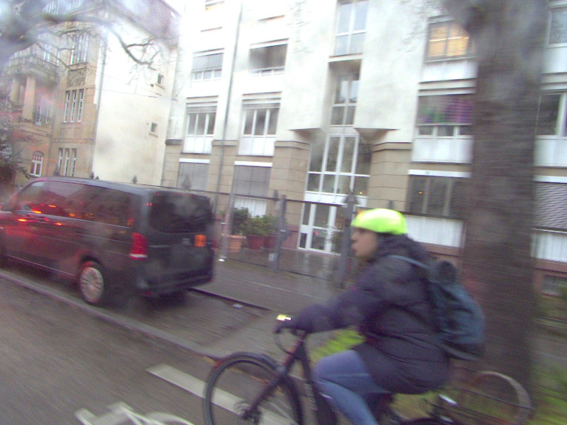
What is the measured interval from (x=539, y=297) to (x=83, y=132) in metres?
26.4

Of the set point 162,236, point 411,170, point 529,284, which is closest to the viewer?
point 529,284

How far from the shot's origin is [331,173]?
15.7 m

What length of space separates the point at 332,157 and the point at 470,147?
13.7 meters

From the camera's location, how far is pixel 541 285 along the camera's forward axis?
3.34 m

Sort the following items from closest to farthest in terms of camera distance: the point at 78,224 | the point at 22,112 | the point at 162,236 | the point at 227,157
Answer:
the point at 162,236 < the point at 78,224 < the point at 227,157 < the point at 22,112

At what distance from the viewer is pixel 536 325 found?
329 cm

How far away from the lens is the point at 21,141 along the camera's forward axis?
2231 cm

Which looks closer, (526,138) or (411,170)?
(526,138)

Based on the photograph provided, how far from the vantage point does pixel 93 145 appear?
23.5m

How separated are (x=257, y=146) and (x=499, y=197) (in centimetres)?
1456

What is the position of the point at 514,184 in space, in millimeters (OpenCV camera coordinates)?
(2098, -244, 3284)

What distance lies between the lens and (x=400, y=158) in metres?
13.9

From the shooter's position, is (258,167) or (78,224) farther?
(258,167)

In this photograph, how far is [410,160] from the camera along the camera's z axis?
13.7 m

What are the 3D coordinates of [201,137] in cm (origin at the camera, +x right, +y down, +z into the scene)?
(-445, -390, 1886)

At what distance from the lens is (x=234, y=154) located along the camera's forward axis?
1751 centimetres

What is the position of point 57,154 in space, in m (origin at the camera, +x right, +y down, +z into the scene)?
(-16.35, -4.00, 24.79)

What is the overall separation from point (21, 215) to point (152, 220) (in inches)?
123

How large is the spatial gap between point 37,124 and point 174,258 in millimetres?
28630

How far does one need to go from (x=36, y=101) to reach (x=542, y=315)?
3323cm

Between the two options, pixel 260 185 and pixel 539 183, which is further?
pixel 260 185

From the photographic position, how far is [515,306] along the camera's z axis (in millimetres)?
3177
